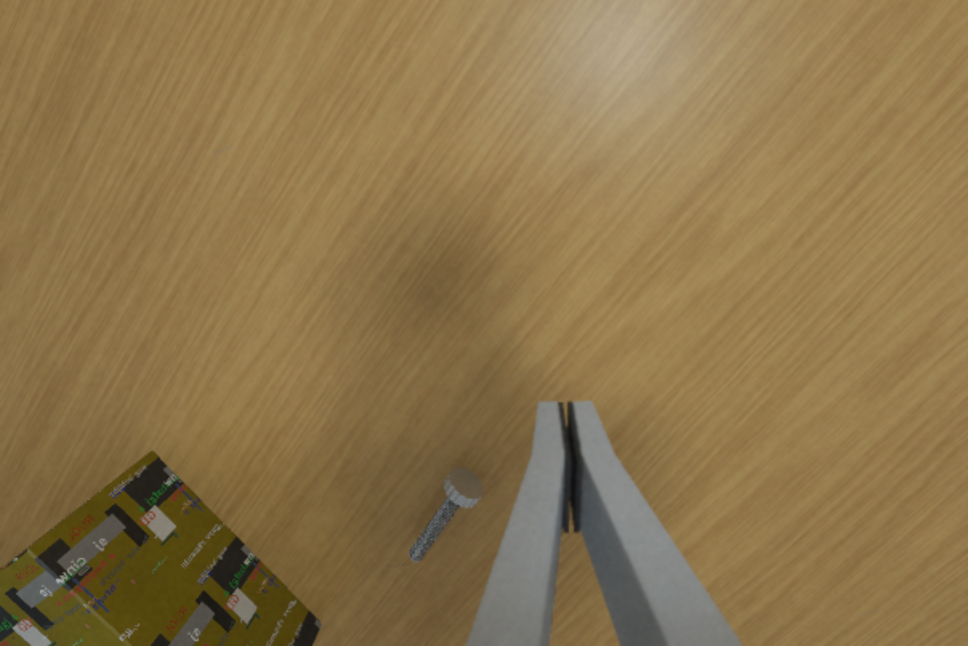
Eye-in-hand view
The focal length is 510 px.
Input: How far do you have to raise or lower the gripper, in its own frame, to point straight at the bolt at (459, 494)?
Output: You need 0.11 m down.
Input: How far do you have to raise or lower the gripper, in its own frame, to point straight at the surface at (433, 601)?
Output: You need 0.20 m down.
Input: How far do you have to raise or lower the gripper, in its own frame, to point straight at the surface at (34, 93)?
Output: You need 0.06 m up.
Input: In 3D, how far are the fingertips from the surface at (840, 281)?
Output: 0.17 m from the fingertips.
